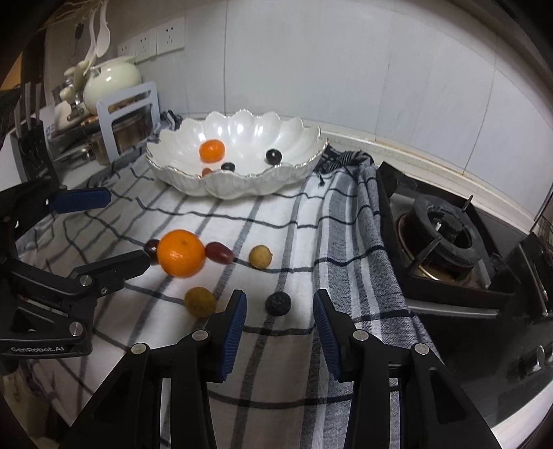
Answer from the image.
<question>After rotating the image 360 degrees, does the small wrinkled black round fruit @ (279, 303) appear to the left of the small dark fruit @ (150, 247)?</question>
<answer>no</answer>
<question>When passing the small wrinkled black round fruit @ (279, 303) over to the small dark fruit @ (150, 247), does the object travel rightward in the photo?</question>
<answer>no</answer>
